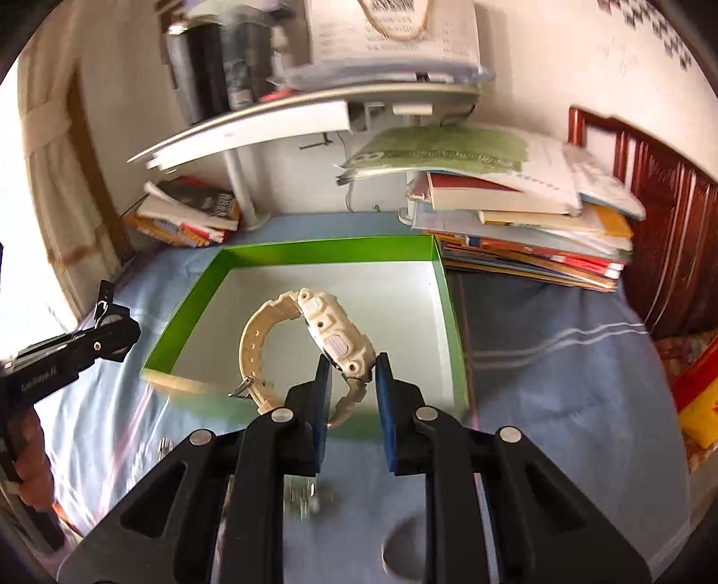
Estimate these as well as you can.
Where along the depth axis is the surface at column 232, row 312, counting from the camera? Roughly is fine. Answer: 344mm
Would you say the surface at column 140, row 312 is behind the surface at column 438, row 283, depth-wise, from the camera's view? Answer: yes
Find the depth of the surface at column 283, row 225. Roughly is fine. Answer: 554mm
